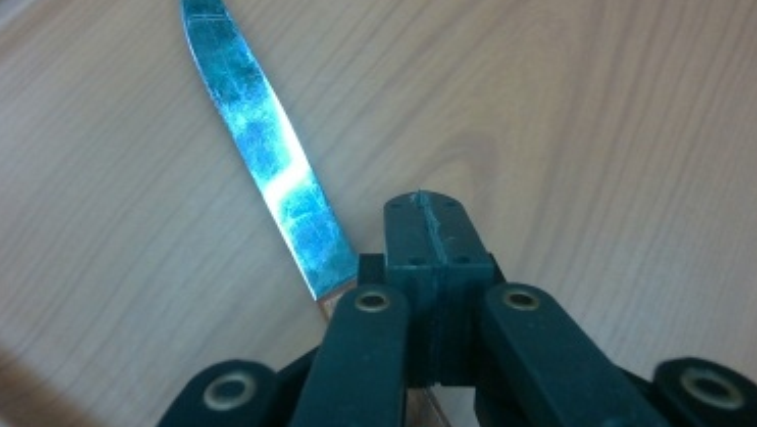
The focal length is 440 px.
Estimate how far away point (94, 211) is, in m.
0.115
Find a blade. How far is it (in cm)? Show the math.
Position in the image: (260, 137)
Endpoints: (233, 138), (284, 112)
Span in the image = √((284 - 233)² + (138 - 112)²) = 57 px
Real span ≈ 1.6 cm
Depth = focal length · real span / span in the image = 440 · 1.6 / 57 = 12.4 cm
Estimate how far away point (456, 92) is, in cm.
13.8
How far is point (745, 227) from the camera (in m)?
0.132
